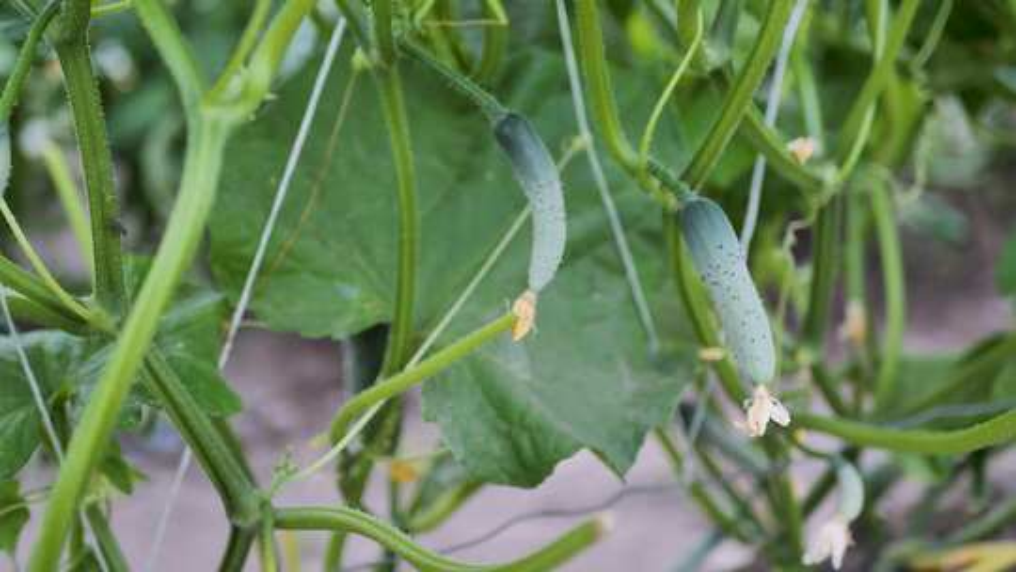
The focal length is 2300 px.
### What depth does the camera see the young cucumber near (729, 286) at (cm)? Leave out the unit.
77.3

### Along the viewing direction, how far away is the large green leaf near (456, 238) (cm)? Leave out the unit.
102.3

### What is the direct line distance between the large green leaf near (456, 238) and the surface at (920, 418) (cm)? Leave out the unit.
24.8

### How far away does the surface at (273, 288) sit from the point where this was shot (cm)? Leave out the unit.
99.2

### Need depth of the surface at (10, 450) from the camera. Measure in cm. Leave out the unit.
85.8

